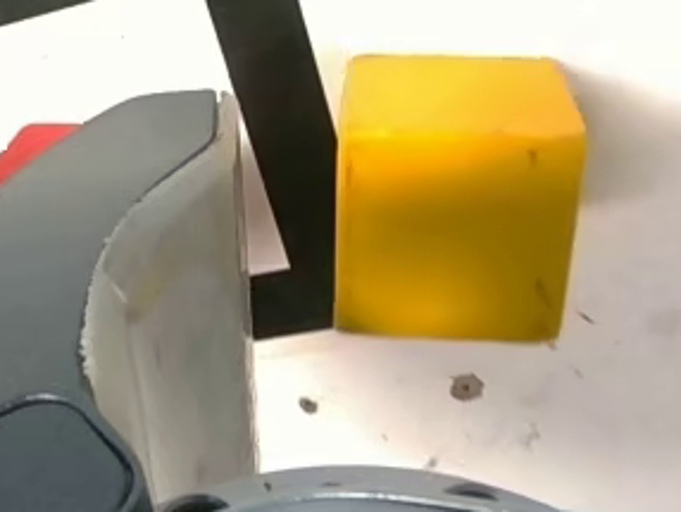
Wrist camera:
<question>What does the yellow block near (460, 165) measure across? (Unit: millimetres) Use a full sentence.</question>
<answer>Edge to edge, the yellow block near (460, 165) spans 38 mm.</answer>
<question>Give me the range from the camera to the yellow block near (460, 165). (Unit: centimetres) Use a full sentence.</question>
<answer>Relative to the camera, the yellow block near (460, 165) sits at a depth of 15.1 cm.</answer>
